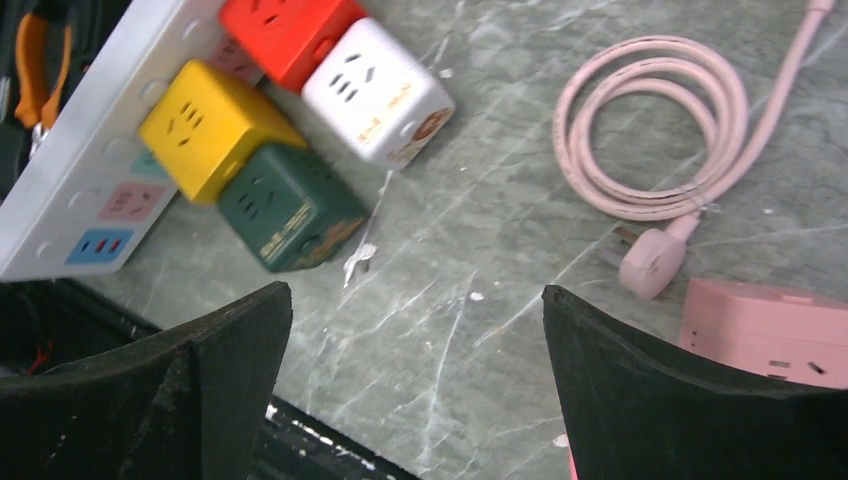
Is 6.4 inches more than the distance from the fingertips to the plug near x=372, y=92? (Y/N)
Y
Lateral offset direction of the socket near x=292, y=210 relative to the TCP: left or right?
Left, judging by the image.
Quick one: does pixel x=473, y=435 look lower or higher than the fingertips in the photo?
In the photo, pixel x=473, y=435 appears lower than the fingertips.
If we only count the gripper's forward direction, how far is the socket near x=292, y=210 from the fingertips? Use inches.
Approximately 3.2 inches.
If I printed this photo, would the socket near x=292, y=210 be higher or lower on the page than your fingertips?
The socket near x=292, y=210 is higher in the photo.
